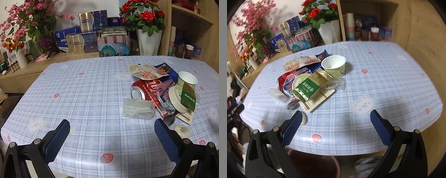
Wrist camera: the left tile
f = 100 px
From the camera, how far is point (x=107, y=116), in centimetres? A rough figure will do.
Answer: About 28 cm.
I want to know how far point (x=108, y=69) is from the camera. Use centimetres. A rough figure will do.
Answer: About 49 cm.
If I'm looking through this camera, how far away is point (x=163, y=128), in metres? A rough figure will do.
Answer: About 0.09 m.
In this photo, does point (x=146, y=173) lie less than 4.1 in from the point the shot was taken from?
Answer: No.
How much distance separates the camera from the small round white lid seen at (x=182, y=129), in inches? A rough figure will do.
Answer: About 8 in.
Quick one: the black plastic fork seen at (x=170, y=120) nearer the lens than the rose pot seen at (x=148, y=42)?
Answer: Yes.
